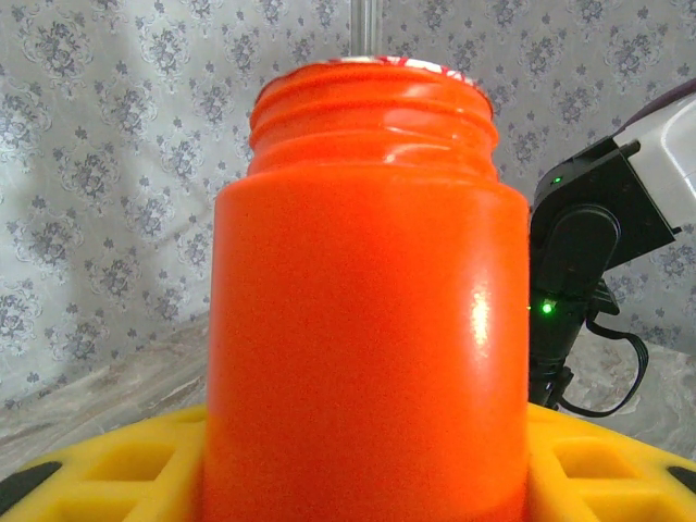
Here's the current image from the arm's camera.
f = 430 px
point-to-point distance point 200,271–the orange pill bottle seen at 364,272 = 0.625 m
distant one of the orange pill bottle seen at 364,272, point 79,48 = point 79,48
point 680,48 distance to camera = 0.517 m
point 165,107 depth estimate = 0.531 m
farther of point 624,347 and point 67,101 = point 624,347
lens-to-point 626,224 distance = 0.237 m
point 200,271 camera distance = 0.632 m
